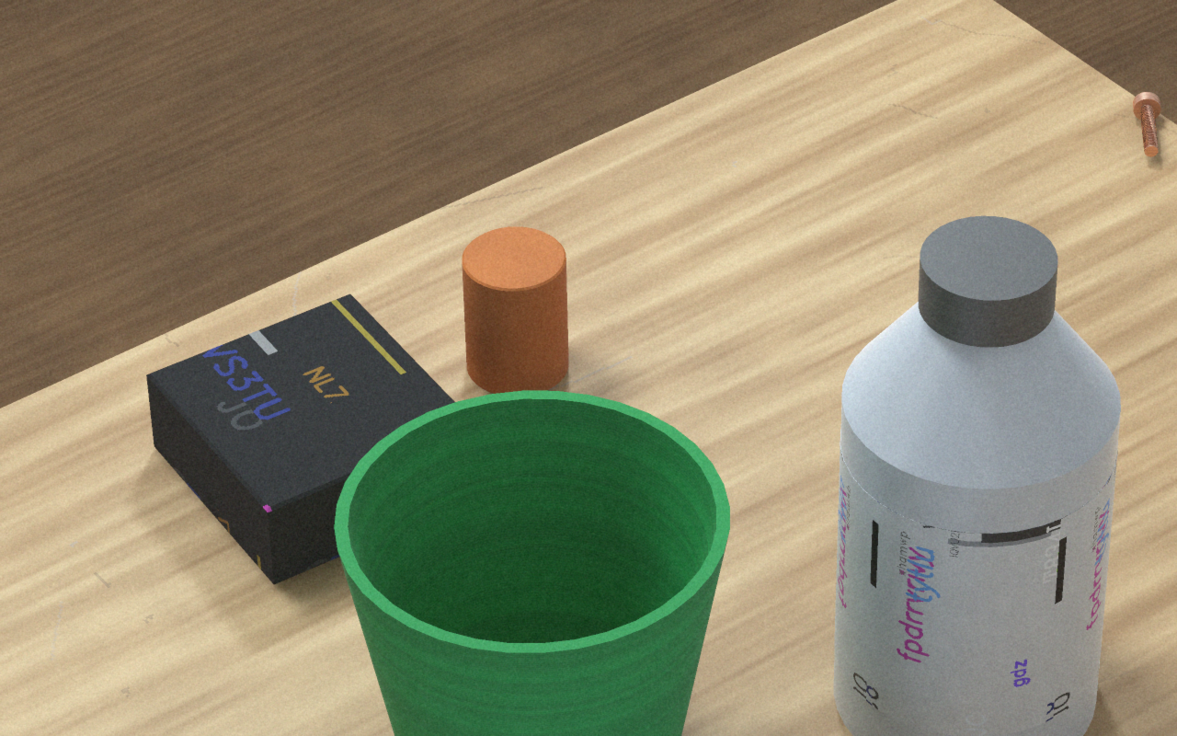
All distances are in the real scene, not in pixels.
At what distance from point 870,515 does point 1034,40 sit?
30.1 cm

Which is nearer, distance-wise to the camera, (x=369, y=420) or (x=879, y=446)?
(x=879, y=446)

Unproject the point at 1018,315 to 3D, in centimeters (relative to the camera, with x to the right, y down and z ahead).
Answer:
(9.3, -1.1, 90.1)

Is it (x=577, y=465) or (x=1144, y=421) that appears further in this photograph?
(x=1144, y=421)

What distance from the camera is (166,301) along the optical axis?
8.518ft

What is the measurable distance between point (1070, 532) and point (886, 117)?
0.875 ft

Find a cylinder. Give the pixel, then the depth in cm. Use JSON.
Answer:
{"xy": [515, 310], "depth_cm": 105.9}

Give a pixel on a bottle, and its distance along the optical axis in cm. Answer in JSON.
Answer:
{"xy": [975, 501], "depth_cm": 91.2}

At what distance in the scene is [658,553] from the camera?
95.9cm

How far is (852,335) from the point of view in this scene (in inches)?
43.11

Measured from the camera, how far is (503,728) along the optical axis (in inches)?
35.86

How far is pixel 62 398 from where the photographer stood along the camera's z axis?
108.0 centimetres

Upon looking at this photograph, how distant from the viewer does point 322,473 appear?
1.02 m

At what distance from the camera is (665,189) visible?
1.15 metres

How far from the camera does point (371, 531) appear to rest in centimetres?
94.1

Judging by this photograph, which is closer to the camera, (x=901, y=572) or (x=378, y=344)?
(x=901, y=572)

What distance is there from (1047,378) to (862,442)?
0.143ft

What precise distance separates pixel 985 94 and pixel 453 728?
0.34 m

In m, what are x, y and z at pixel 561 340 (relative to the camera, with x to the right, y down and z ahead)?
(-0.007, -0.007, 1.074)
